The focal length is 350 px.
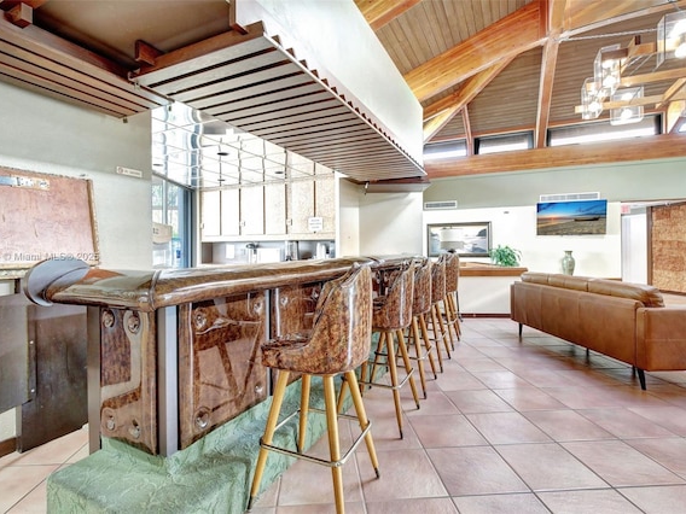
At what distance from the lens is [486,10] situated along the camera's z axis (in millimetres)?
4626

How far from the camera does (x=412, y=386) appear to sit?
97.2 inches

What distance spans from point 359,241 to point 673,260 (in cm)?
761

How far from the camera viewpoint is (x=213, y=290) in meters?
1.15

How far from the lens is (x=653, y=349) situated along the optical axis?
291 cm

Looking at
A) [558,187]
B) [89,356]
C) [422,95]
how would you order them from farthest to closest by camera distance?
[558,187], [422,95], [89,356]

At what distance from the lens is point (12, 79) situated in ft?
6.33

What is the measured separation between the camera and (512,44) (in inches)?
191

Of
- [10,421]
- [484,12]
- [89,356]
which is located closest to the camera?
[89,356]

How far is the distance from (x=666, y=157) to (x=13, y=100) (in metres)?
9.68

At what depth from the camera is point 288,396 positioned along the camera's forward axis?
2079 mm

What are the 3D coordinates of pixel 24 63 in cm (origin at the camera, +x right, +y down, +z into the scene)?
(-161, -98, 171)

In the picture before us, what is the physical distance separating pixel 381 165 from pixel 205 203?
3.82 meters

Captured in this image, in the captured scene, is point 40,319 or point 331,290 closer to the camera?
point 331,290

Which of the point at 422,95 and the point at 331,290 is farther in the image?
the point at 422,95

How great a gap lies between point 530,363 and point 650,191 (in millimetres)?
5908

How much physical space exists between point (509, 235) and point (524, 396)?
18.6ft

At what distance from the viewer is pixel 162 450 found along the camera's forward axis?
1.23 meters

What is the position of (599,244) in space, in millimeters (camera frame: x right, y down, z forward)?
(5218, -258, 7325)

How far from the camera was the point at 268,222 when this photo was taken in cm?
585

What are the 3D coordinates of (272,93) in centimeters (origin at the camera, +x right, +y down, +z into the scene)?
(-43, -99, 209)

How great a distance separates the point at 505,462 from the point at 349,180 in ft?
13.2
